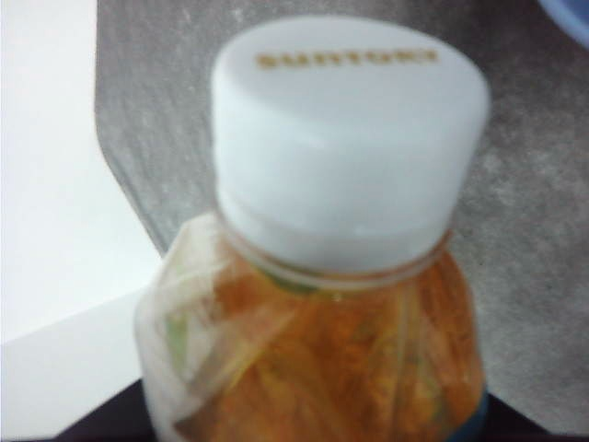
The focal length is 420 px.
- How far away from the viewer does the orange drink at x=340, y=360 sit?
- 3.6 inches
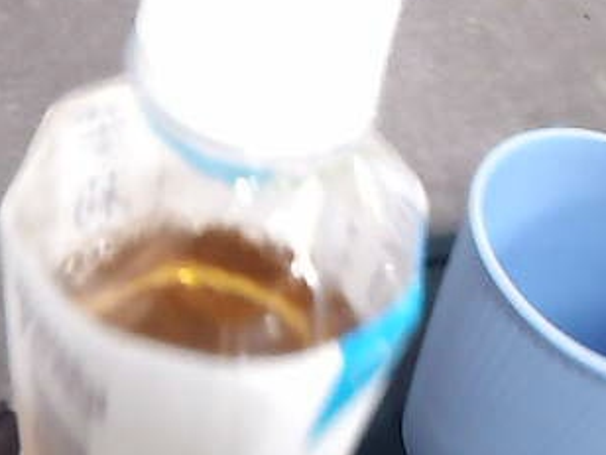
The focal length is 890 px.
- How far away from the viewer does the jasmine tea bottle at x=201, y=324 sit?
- 4.9 inches
